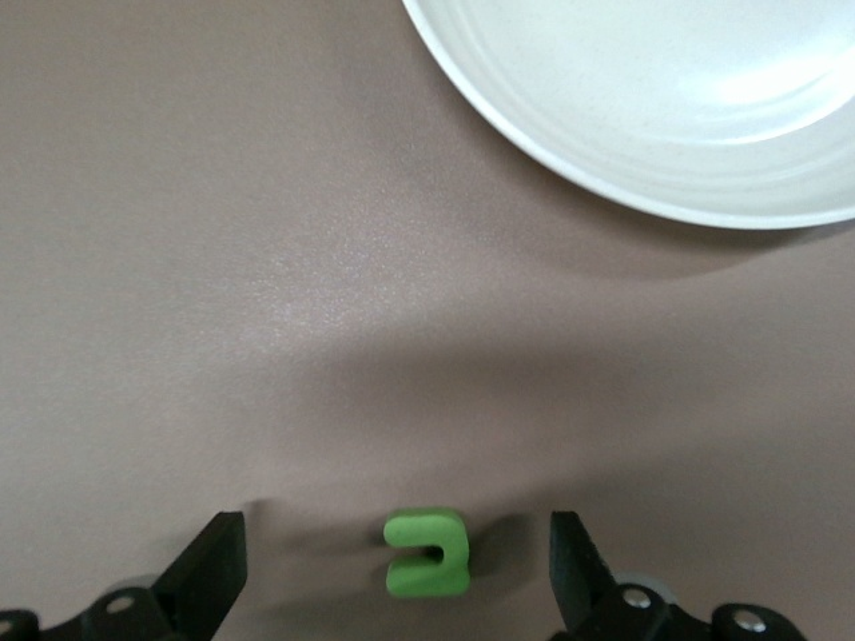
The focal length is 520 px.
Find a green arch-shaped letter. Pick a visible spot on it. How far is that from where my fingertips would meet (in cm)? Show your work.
Where the fingertips would meet: at (399, 522), depth ≈ 16.4 cm
Green arch-shaped letter: at (414, 577), depth ≈ 14.9 cm
Ahead = object depth - fingertip depth = 14.9 - 16.4 = -1.5 cm
Right of the fingertips ≈ 0.5 cm
Down from the fingertips ≈ 1.0 cm
Straight-line distance = sqrt(ahead^2 + right^2 + down^2) = sqrt((-1.5)^2 + 0.5^2 + 1.0^2) = 1.9 cm
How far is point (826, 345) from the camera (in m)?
0.157
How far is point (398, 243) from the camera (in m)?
0.157
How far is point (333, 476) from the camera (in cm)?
15.6
